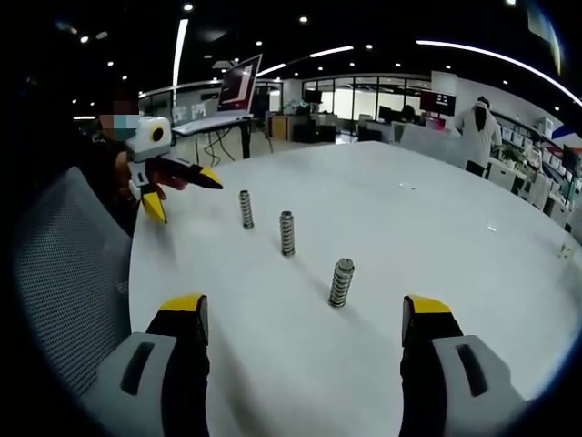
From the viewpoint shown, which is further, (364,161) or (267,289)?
(364,161)

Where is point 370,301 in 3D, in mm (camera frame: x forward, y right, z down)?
(172, 73, 87)

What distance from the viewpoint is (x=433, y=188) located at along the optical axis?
455mm

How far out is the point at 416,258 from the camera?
0.222 metres

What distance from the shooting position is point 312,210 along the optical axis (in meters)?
0.334

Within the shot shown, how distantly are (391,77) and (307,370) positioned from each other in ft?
20.472

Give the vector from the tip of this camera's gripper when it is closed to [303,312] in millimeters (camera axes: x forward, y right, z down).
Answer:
(40, 0, 30)

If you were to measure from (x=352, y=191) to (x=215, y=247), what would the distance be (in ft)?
0.982

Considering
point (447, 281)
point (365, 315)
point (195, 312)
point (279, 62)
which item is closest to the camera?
point (195, 312)

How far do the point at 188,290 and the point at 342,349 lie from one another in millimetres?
168

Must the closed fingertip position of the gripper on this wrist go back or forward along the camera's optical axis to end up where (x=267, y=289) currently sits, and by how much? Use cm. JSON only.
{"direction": "forward", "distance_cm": 6.4}

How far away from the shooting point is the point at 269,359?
0.123 m

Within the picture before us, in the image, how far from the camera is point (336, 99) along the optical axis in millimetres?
5291

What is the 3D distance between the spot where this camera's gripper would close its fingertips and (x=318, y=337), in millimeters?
48

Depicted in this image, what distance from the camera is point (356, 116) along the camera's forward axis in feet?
16.709

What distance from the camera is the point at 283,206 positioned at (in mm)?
350

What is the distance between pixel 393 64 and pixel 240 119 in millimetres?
5896

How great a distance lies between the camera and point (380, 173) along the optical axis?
536mm

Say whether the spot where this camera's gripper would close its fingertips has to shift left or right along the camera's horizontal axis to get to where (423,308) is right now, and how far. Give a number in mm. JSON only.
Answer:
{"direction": "right", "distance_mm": 50}

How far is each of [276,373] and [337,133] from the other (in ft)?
18.936

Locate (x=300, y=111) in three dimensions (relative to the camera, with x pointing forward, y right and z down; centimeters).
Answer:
(476.3, 5.4, -284.3)

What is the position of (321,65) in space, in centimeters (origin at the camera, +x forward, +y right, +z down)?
(487.8, 74.6, -489.8)

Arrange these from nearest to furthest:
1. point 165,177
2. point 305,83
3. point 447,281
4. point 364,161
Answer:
point 447,281
point 165,177
point 364,161
point 305,83

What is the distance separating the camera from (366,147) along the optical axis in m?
0.884

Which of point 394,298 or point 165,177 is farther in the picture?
point 165,177

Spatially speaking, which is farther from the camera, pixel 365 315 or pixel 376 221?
pixel 376 221

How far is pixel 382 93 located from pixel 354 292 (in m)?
6.040
